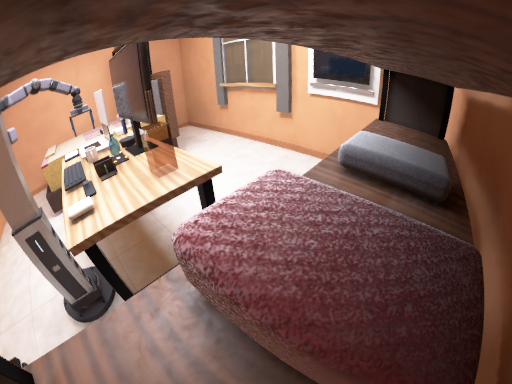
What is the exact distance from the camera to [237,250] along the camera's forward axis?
21.6 centimetres

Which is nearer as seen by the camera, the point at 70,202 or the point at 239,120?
the point at 70,202

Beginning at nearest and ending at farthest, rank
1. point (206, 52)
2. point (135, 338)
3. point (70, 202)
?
point (135, 338)
point (70, 202)
point (206, 52)

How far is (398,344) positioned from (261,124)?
3.28 m

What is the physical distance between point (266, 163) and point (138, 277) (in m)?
1.95

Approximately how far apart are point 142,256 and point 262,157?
1.94 m

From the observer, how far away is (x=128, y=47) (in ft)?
2.62

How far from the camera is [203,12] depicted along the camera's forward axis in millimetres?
121

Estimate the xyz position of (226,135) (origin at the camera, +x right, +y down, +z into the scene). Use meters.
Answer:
(-0.527, -1.010, 3.706)

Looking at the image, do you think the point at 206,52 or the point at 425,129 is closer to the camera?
the point at 425,129

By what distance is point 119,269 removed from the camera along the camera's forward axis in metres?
1.31

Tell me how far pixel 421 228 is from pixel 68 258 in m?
1.43

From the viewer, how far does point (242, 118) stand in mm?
3384

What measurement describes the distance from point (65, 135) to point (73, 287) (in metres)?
3.20

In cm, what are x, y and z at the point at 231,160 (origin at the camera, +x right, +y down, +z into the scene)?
(-32.3, -41.6, 278.6)

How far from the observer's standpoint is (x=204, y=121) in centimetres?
411.9

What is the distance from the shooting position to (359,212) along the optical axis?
256mm

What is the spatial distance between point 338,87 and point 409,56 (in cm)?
211.8

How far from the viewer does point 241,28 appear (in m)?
0.20

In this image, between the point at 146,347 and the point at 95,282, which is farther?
the point at 95,282

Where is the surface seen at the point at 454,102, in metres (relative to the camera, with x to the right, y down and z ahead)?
(1.544, -0.696, 1.042)

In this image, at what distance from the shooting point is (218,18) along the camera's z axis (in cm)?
14.6

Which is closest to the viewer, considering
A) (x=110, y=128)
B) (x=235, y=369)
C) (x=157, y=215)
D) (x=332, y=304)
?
(x=332, y=304)
